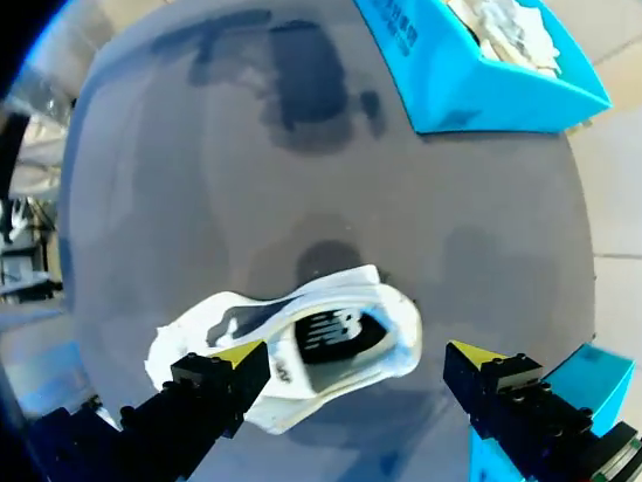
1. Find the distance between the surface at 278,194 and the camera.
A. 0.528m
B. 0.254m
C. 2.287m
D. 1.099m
B. 0.254m
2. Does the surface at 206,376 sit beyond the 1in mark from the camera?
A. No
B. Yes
B. Yes
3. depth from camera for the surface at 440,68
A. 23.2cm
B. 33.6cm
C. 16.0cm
C. 16.0cm
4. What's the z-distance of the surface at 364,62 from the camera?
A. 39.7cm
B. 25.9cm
B. 25.9cm
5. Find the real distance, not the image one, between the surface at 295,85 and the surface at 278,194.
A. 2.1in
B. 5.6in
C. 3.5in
B. 5.6in
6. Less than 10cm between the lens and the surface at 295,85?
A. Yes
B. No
B. No
